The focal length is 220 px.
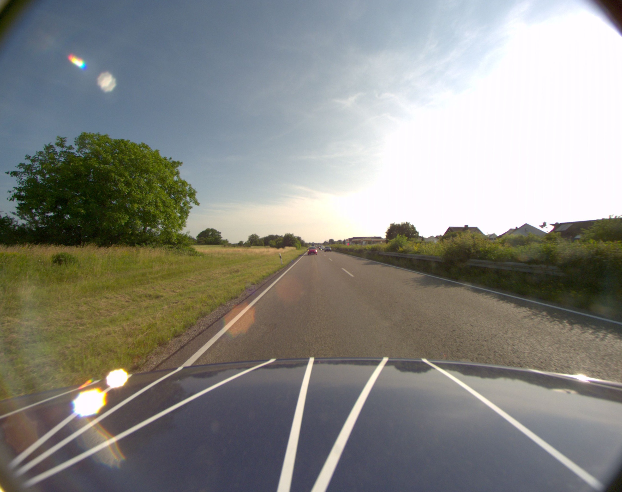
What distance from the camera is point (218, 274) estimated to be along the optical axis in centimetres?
1366

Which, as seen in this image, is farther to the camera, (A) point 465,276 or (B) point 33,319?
(A) point 465,276

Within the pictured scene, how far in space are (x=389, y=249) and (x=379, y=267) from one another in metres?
5.01

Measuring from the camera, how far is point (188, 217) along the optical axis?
76.7ft

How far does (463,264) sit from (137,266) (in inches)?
660

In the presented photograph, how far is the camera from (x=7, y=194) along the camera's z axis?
14.6 m

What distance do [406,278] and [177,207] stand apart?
25.5 metres

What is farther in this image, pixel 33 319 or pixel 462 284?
pixel 462 284

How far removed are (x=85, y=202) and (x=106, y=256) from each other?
10925 millimetres

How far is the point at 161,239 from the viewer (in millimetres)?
19896

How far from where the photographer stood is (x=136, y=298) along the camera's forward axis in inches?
298

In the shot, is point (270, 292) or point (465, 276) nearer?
point (270, 292)

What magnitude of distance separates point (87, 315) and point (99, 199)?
1740 cm

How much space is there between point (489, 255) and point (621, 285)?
4308 millimetres

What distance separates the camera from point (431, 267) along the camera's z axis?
12.8 meters

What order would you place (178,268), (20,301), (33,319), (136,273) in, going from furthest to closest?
(178,268) > (136,273) > (20,301) > (33,319)

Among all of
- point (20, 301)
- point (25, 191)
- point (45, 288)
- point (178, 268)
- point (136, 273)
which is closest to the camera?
point (20, 301)

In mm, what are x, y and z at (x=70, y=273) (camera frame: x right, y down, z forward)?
(-10078, 1039, 9124)

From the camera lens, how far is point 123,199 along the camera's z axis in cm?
1926

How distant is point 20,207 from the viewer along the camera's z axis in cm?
1674

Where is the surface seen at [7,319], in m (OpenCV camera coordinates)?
(-7.14, 1.66, 5.12)

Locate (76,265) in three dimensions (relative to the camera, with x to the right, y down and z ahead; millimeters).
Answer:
(-11033, 775, 10207)

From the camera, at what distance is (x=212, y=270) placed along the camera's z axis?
15310 millimetres
